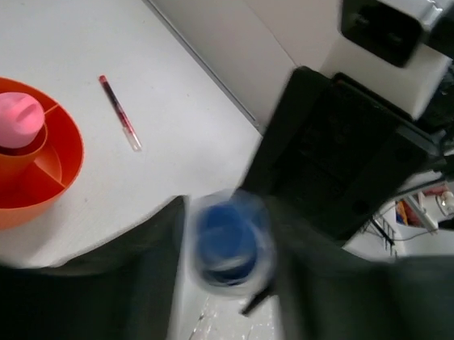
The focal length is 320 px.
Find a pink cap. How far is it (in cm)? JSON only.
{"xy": [13, 119], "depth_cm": 26.5}
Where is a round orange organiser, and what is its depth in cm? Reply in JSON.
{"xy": [20, 182], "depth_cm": 34.7}
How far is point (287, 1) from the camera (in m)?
0.684
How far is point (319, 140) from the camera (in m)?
0.168
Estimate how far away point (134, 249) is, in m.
0.084
